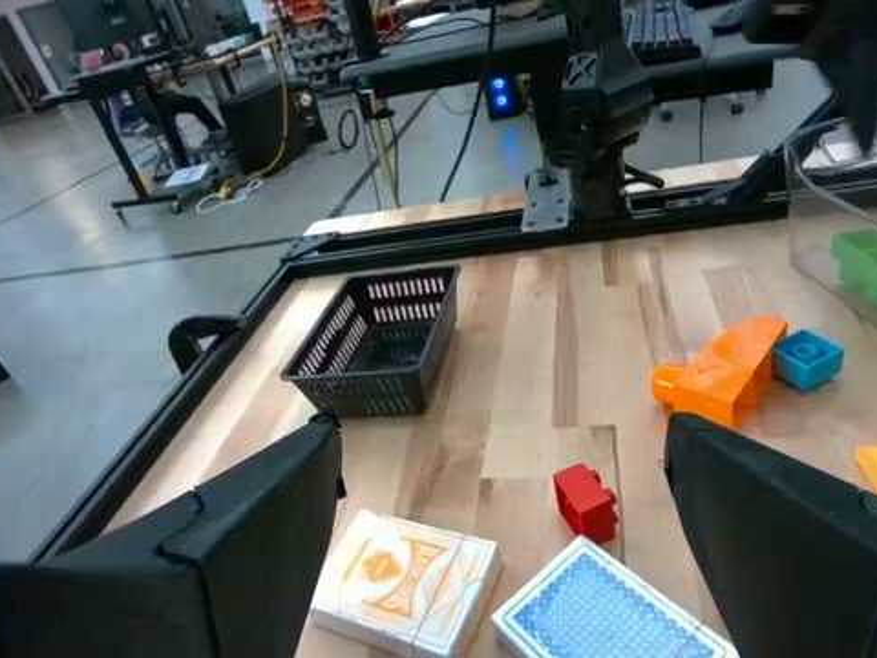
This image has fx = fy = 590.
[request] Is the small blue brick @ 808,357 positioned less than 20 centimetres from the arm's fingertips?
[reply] no
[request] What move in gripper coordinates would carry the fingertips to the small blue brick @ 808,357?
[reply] 21.5 centimetres to the right / 8.7 centimetres down / 25.3 centimetres forward
